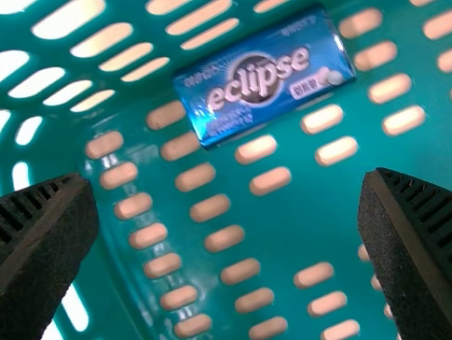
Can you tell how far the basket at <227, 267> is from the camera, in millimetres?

Around 195mm.

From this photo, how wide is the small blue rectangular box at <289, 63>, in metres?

Around 0.037m.

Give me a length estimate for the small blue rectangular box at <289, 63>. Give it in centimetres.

Around 7.6cm.

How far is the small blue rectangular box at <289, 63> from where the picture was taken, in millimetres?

Around 162mm.

